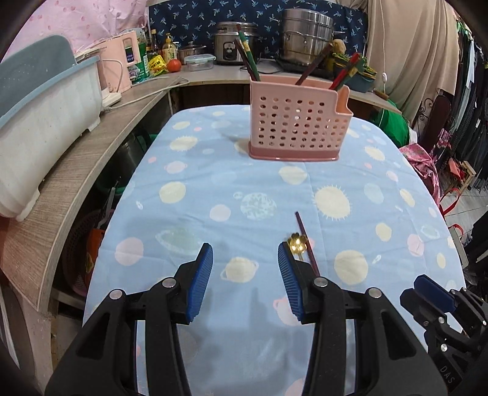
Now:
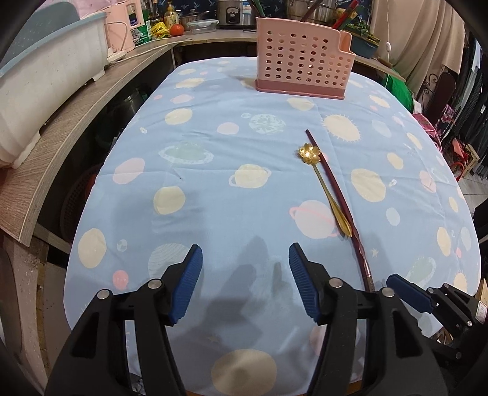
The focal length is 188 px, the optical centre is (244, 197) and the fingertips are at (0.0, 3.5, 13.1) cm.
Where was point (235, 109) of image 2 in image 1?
[227, 187]
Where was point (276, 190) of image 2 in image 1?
[262, 283]
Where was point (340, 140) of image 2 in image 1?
[329, 220]
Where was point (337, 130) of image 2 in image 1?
[327, 206]
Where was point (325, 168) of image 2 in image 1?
[310, 256]
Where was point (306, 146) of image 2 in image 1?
[293, 237]
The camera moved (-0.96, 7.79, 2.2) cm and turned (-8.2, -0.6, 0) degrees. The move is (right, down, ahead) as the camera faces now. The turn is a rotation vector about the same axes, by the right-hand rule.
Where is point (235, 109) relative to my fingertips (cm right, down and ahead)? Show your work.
In image 1: (227, 187)
Lens distortion: too large to triangulate
Depth by eye: about 27.1 cm
Right of the camera: about -1.4 cm
Down from the camera: about -13.7 cm
Offset = (right, down, depth) - fingertips = (-1.4, -13.7, 27.1) - (0.0, 3.5, 13.1) = (-1.4, -17.2, 14.0) cm
Would closing now pinch that exact spot? no
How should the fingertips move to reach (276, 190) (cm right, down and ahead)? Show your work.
In image 1: (262, 283)
Lens distortion: too large to triangulate
Depth by eye: about 19.1 cm
Right of the camera = (x - centre x) * depth / focal length = (276 - 244) * 19.1 / 188 = 3.3 cm
Down from the camera = (y - centre y) * depth / focal length = (190 - 197) * 19.1 / 188 = -0.7 cm
Offset = (right, down, depth) - fingertips = (3.3, -0.7, 19.1) - (0.0, 3.5, 13.1) = (3.3, -4.2, 6.0) cm
Would closing now pinch that exact spot? no
